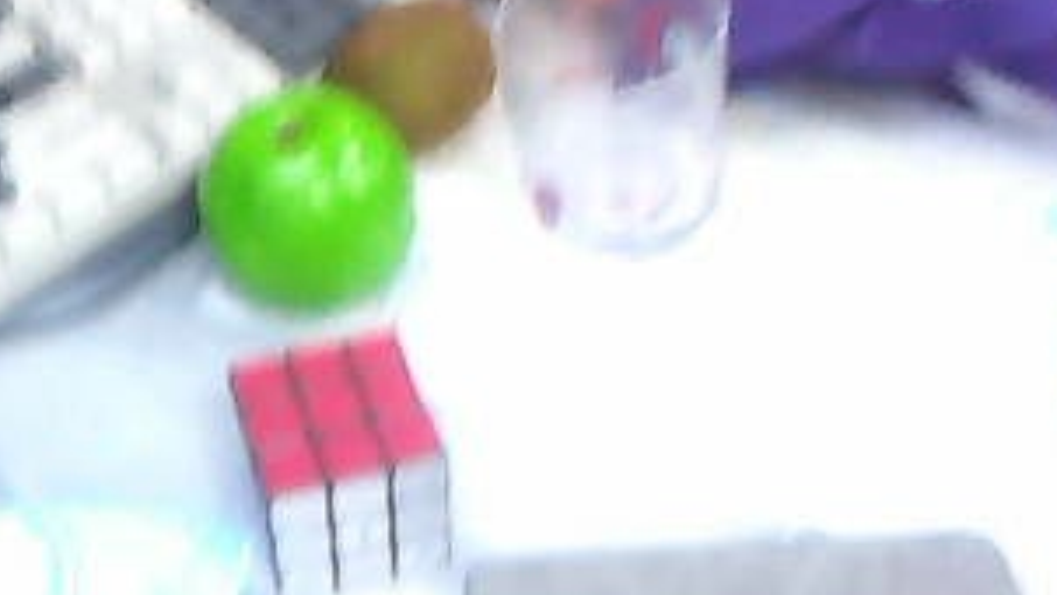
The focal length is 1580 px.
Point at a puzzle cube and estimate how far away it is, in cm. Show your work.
Position in the image: (334, 418)
Edge pixels: (319, 344), (375, 582)
Apparent size = √((375 - 319)² + (582 - 344)²) = 244 px
Actual size ≈ 7.8 cm
Depth = focal length · actual size / apparent size = 1580 · 7.8 / 244 = 50.5 cm
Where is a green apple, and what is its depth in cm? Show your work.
Position in the image: (309, 176)
Edge pixels: (214, 248), (408, 151)
Apparent size = √((408 - 214)² + (248 - 151)²) = 217 px
Actual size ≈ 7.7 cm
Depth = focal length · actual size / apparent size = 1580 · 7.7 / 217 = 56.1 cm
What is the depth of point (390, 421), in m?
0.484
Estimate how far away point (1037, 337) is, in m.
0.547
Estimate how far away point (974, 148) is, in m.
0.612
